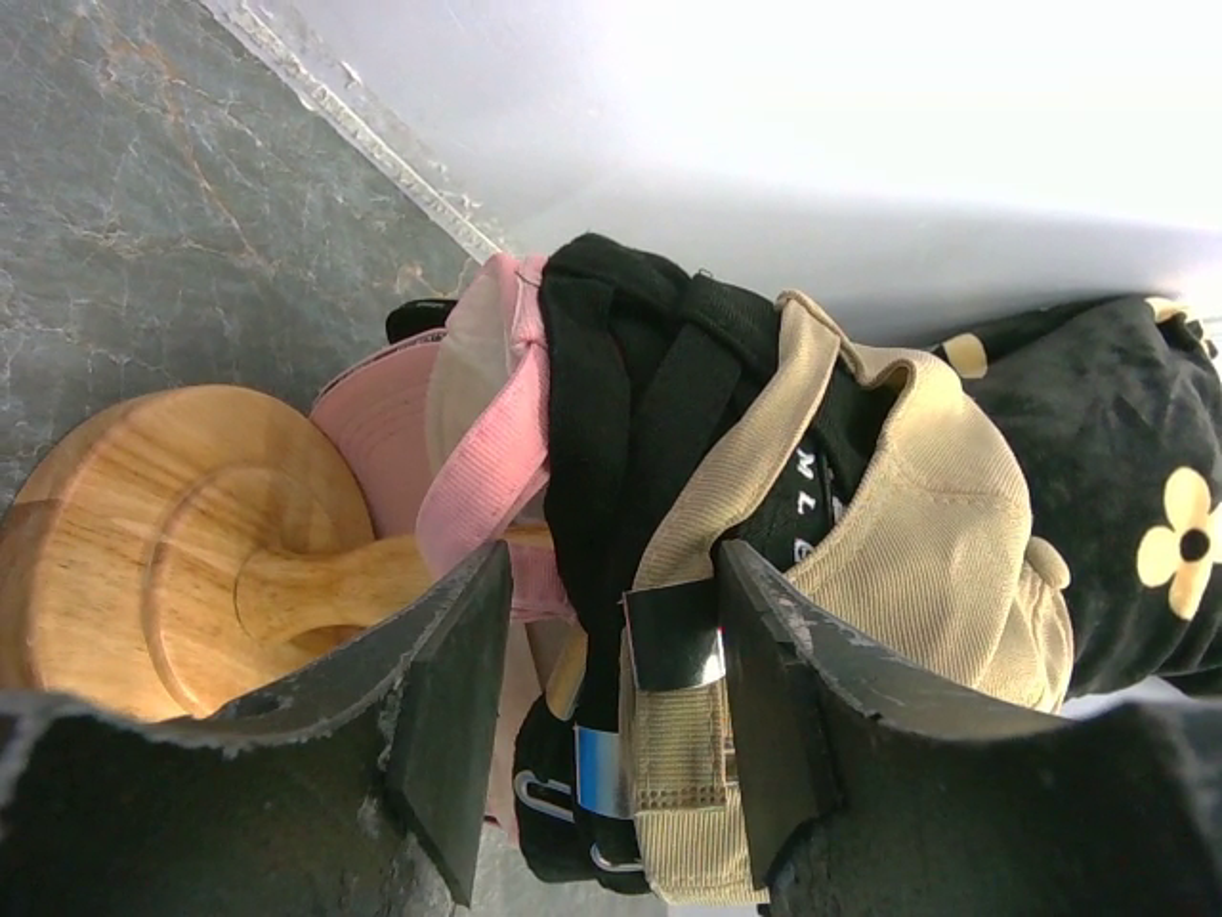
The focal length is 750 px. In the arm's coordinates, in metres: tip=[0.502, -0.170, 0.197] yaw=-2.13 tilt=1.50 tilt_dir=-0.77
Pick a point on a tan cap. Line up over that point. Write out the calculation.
Tan cap: pixel (930, 564)
Spot straight below the gripper: (610, 553)
Offset right in the image ≈ 0.038 m
Offset up in the image ≈ 0.002 m
Image right, in the arm's axes = (cos(yaw), sin(yaw)) = (cos(-2.13), sin(-2.13)) = (-0.531, -0.848)
Image up, in the arm's axes = (-sin(yaw), cos(yaw)) = (0.848, -0.531)
Move = offset right · image right + offset up · image up = 0.038 · (-0.531, -0.848) + 0.002 · (0.848, -0.531) = (-0.018, -0.033) m
Goal = tip + move = (0.502, -0.170) + (-0.018, -0.033) = (0.484, -0.203) m
Length of the move = √((-0.018)² + (-0.033)²) = 0.038 m
Lined up already (within 0.02 m)? 0.038 ≥ 0.02, so no
